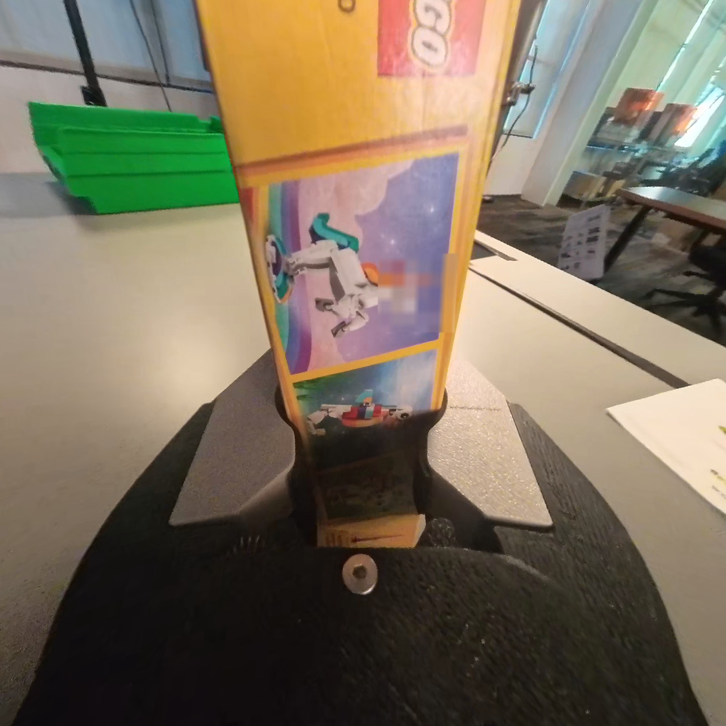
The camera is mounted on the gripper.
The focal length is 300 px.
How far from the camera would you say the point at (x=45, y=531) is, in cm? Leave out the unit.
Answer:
15.1
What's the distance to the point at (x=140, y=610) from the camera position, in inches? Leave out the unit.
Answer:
1.9
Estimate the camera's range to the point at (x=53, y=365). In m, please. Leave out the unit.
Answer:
0.228
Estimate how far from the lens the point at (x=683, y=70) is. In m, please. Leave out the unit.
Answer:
4.284
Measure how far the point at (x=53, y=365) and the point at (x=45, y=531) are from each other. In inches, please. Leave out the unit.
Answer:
5.3
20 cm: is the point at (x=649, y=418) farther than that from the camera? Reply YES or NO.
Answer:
YES
